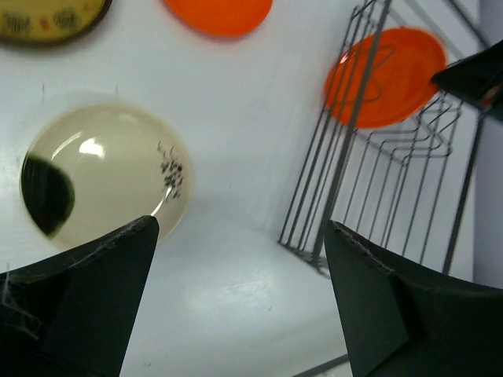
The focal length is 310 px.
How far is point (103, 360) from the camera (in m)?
0.10
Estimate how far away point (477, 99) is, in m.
0.29
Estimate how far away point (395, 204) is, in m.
0.52
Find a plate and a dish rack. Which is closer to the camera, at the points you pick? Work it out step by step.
Plate: pixel (107, 165), depth ~ 30.1 cm
Dish rack: pixel (398, 162), depth ~ 52.0 cm
Depths: 30.1 < 52.0
Answer: plate
